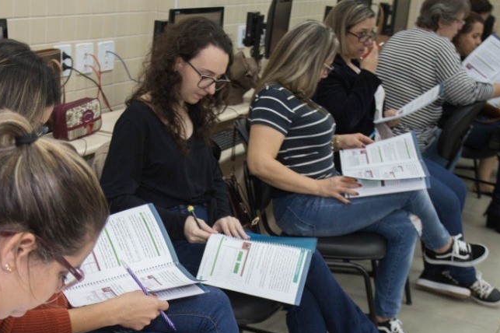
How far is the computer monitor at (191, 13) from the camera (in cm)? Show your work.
Endpoints: (168, 14), (224, 15)
True size ~ 24.4 cm
Apparent size = sqrt((224 - 168)**2 + (15 - 14)**2) = 56 px
Focal length ~ 740 px
Depth = focal length * true size / apparent size = 740 * 24.4 / 56 = 322.4 cm
